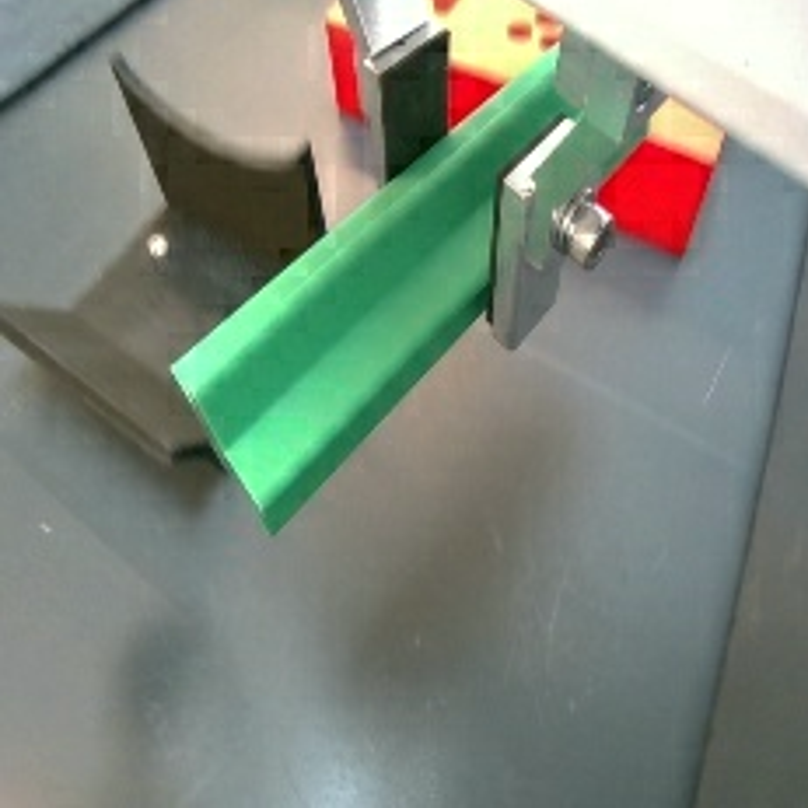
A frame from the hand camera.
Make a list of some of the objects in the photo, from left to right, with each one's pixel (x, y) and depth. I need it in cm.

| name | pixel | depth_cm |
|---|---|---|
| black curved bracket | [229, 222] | 28.9 |
| red wooden block | [655, 194] | 28.2 |

